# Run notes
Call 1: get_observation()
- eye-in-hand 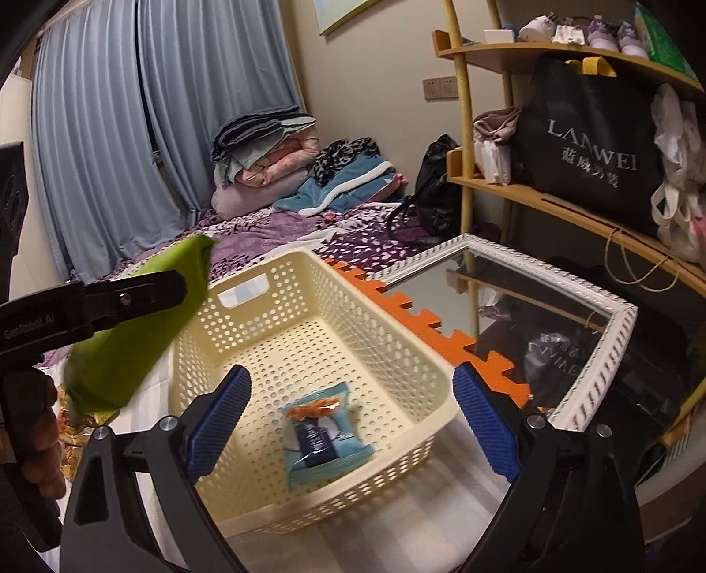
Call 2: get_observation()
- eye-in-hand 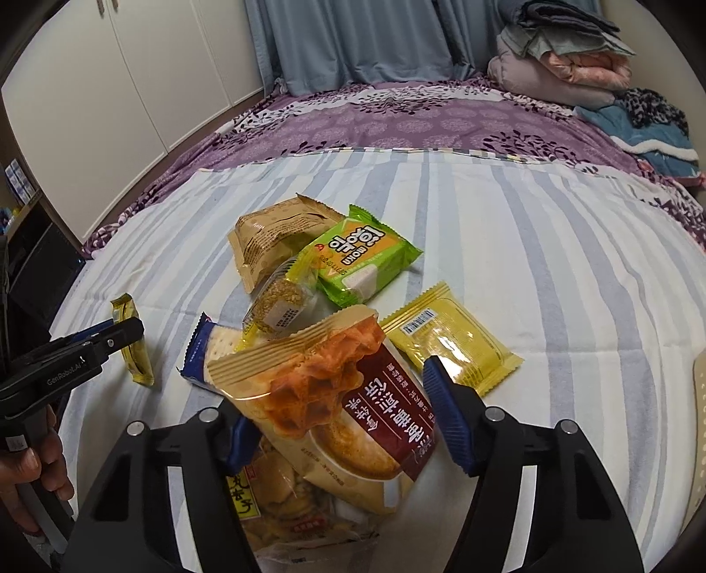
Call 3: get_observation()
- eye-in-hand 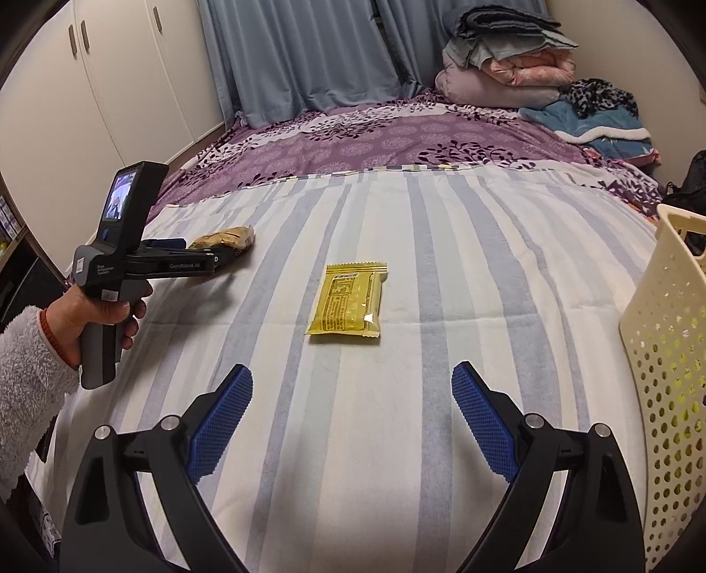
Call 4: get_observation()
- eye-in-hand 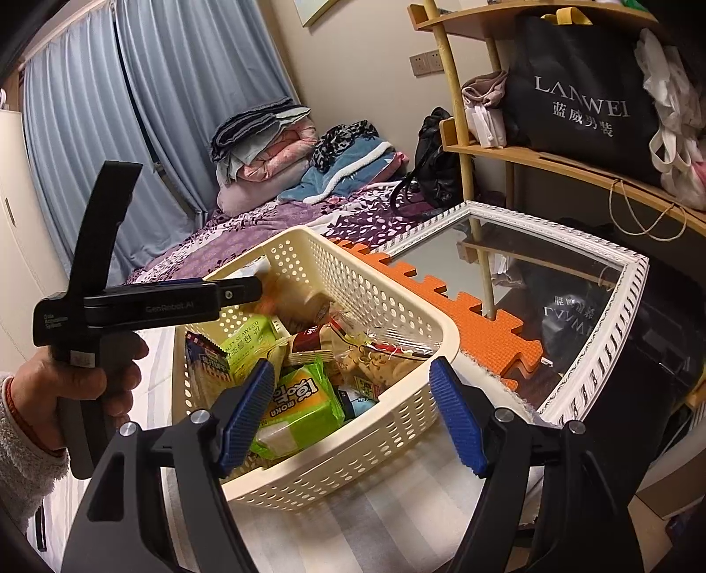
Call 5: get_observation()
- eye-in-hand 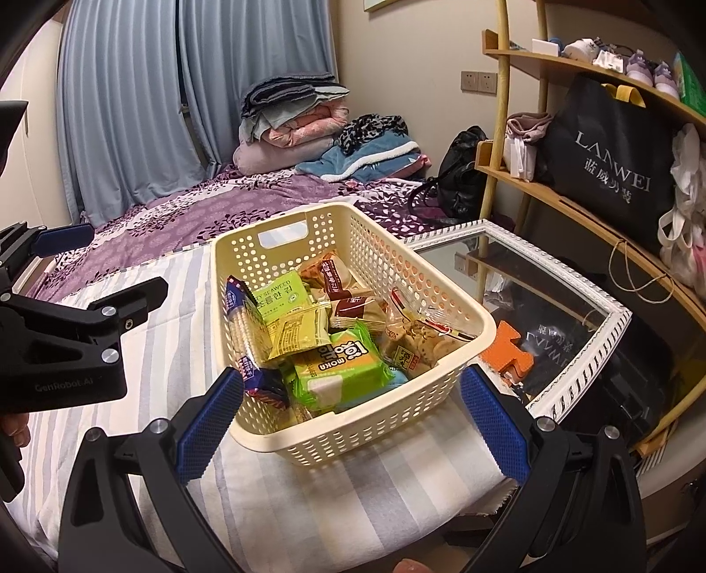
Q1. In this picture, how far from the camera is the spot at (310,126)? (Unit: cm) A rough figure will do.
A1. 120 cm

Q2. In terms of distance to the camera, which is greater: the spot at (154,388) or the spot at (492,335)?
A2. the spot at (154,388)

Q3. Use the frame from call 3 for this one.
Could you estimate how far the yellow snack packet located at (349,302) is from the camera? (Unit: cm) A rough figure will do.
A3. 20 cm

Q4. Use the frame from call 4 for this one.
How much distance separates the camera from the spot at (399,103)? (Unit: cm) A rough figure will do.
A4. 92 cm

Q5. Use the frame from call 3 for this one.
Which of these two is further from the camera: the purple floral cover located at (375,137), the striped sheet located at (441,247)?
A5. the purple floral cover

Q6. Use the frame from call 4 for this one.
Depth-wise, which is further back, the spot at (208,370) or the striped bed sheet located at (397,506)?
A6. the spot at (208,370)

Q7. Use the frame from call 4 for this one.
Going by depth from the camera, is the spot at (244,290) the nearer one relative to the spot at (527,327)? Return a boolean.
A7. true

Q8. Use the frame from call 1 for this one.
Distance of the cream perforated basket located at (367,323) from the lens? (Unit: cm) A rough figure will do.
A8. 24 cm

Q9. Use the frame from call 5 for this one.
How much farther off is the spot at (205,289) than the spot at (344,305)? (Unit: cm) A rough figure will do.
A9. 15 cm

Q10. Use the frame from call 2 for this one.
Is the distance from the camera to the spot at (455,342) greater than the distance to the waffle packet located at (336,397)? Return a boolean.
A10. true

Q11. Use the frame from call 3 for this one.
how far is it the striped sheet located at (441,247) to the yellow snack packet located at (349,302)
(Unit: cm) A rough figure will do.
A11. 11 cm

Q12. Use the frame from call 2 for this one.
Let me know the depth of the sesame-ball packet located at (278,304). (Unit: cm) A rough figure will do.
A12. 15 cm

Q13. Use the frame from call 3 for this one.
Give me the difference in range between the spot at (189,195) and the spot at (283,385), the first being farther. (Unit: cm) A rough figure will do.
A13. 57 cm

